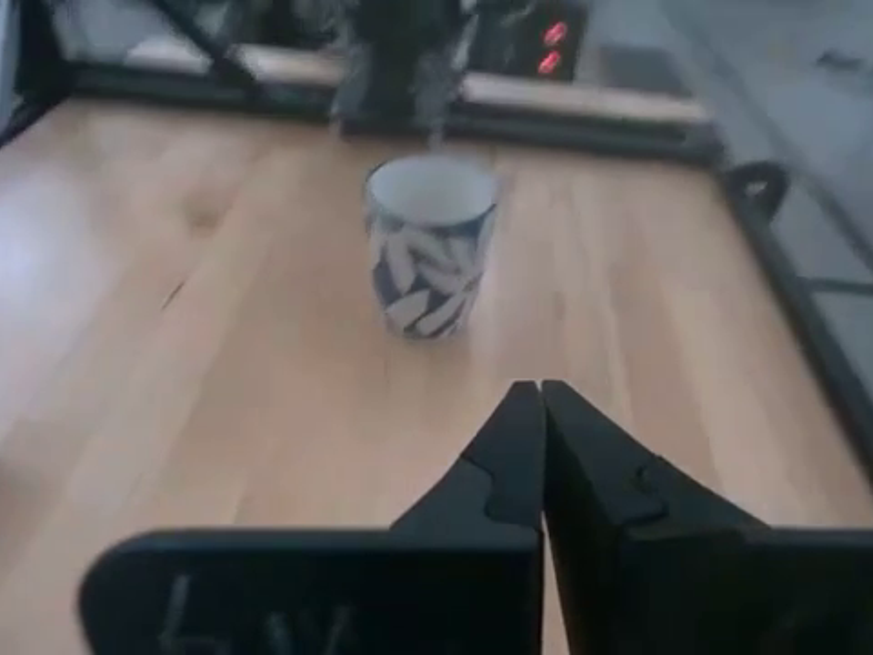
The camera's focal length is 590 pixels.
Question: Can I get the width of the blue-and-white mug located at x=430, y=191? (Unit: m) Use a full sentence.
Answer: For the blue-and-white mug located at x=430, y=191, the width is 0.074 m.

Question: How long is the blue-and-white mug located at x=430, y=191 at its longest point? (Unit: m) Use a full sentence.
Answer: The overall length of the blue-and-white mug located at x=430, y=191 works out to 0.125 m.

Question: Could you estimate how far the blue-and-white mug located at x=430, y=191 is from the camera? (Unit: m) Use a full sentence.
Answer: The distance between the camera and the blue-and-white mug located at x=430, y=191 comes out to 0.401 m.

